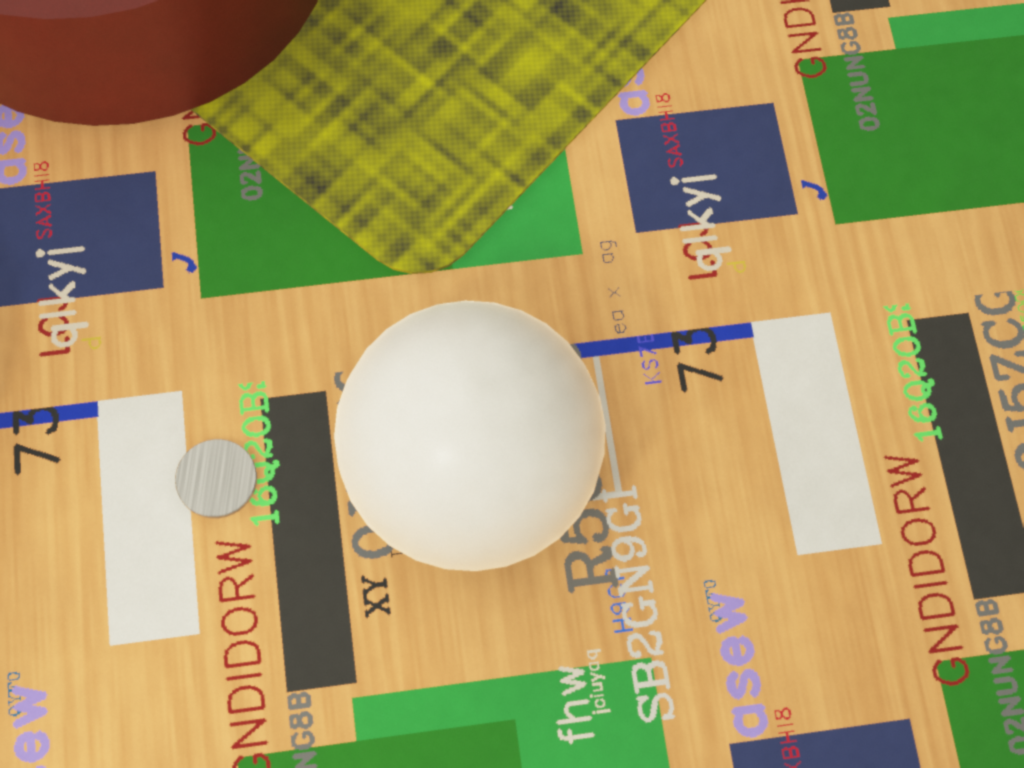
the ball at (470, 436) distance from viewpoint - 12 inches
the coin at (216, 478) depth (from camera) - 14 inches
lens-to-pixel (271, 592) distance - 14 inches
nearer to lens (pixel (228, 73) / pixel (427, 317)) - pixel (427, 317)
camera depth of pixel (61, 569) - 14 inches
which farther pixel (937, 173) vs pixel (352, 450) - pixel (937, 173)
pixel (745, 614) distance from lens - 14 inches
